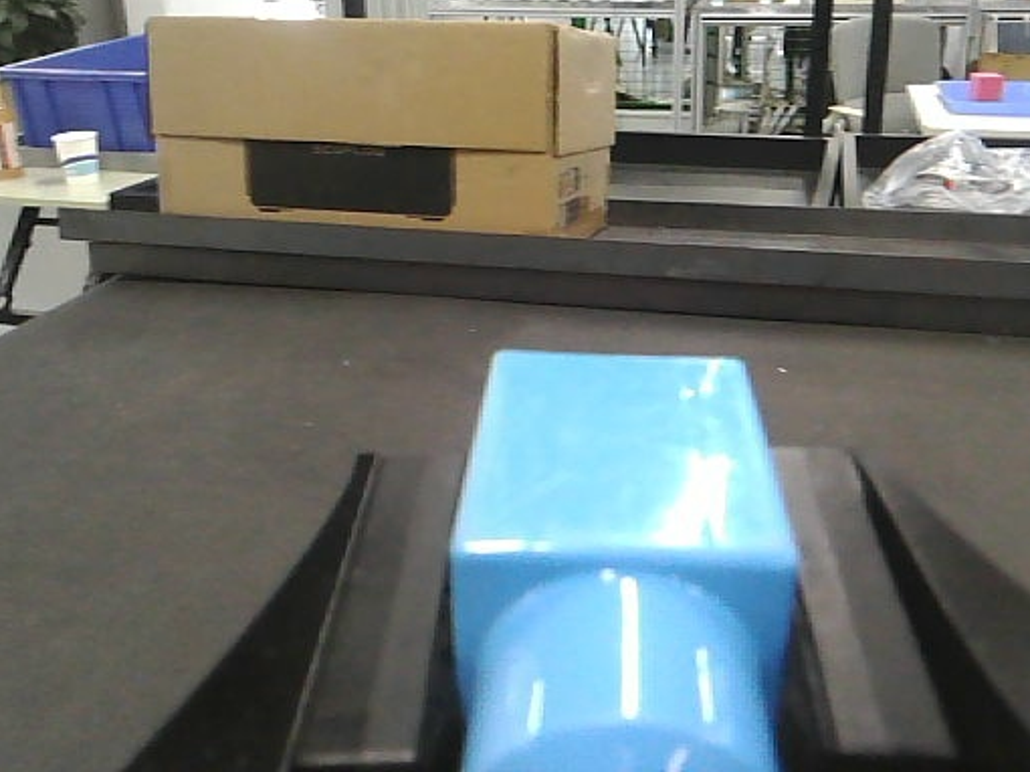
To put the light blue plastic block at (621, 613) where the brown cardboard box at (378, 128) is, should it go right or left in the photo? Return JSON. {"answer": "left"}
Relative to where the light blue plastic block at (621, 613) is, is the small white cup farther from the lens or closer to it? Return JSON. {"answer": "farther"}
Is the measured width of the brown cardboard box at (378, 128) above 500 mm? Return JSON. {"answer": false}
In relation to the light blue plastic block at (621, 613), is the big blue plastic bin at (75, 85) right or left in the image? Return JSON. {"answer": "left"}
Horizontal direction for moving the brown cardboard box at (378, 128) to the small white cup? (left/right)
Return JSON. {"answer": "left"}
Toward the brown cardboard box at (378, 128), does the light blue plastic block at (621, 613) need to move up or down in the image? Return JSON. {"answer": "up"}
